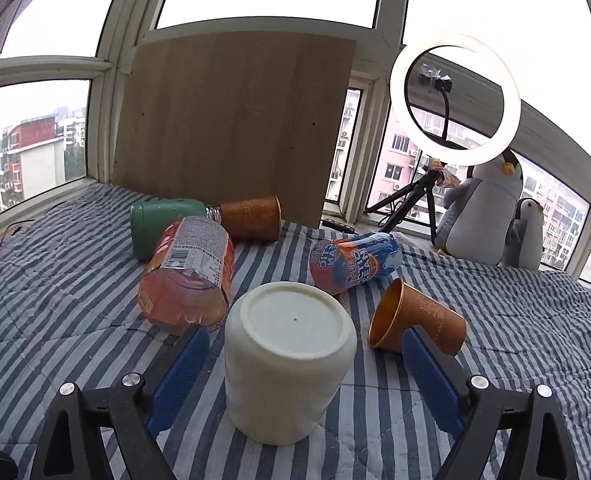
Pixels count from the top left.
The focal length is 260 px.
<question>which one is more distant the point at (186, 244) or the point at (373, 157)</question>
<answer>the point at (373, 157)</answer>
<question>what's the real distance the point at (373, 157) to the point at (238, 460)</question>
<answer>58 cm</answer>
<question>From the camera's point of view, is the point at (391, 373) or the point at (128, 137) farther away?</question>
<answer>the point at (128, 137)</answer>
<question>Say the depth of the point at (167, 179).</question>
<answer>54 cm</answer>
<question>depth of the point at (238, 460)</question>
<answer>12 cm</answer>
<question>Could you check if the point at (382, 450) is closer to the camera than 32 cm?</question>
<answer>yes</answer>
